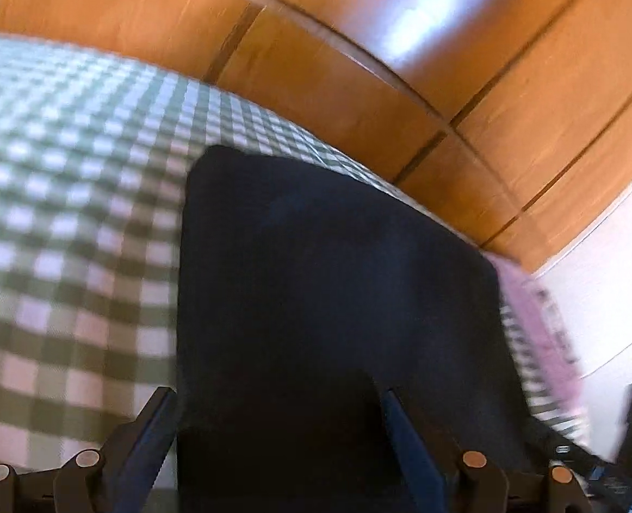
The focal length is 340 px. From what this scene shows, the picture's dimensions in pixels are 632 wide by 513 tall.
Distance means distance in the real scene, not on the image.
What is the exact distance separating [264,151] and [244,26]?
202 millimetres

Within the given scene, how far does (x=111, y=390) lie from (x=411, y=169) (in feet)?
2.031

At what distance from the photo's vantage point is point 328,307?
0.606ft

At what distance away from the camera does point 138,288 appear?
0.521 feet

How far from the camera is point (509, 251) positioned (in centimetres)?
92.5

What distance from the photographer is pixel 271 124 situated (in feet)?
1.351

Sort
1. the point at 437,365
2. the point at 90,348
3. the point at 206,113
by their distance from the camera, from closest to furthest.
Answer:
the point at 90,348, the point at 437,365, the point at 206,113

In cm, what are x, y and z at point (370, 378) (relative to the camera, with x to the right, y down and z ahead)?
(3.0, 6.3, 16.6)

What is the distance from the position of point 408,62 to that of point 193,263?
1.540ft

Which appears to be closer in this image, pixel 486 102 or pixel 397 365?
pixel 397 365

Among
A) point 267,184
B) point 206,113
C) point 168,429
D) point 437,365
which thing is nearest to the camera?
point 168,429

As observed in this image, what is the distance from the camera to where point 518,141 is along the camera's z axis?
606mm

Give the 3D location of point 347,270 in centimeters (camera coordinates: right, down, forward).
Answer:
(2.0, 0.9, 20.9)

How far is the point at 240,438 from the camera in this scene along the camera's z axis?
0.122 metres

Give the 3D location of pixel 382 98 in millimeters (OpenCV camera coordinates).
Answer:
(110, -257, 494)

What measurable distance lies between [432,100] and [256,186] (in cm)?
43.5

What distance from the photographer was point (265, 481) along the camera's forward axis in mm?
113

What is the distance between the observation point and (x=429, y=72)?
1.535ft

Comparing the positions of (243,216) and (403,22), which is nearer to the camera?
(243,216)

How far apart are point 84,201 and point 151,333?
0.098 metres

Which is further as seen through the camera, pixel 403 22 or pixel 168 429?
pixel 403 22

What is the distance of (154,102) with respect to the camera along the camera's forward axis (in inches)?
11.29

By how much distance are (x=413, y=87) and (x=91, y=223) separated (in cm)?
50.6
